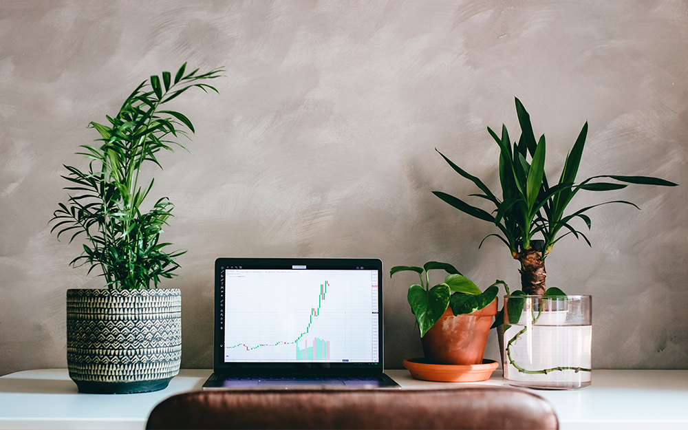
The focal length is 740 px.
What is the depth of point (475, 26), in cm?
158.2
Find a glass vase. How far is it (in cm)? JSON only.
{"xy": [547, 341], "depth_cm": 132.0}
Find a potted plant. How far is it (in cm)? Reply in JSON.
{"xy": [125, 248], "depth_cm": 127.2}
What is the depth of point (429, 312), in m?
1.295
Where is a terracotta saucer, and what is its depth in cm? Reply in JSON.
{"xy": [450, 371], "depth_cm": 133.2}
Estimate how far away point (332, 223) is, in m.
1.544
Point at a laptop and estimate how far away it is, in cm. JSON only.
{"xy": [298, 324], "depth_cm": 140.8}
